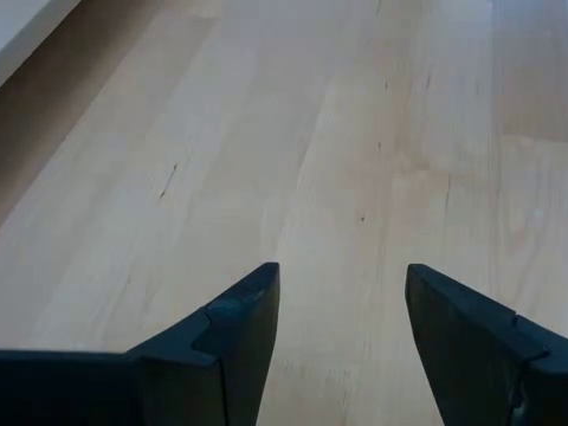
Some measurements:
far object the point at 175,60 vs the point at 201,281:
The point at 175,60
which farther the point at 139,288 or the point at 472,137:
The point at 472,137
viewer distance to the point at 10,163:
8.1 inches
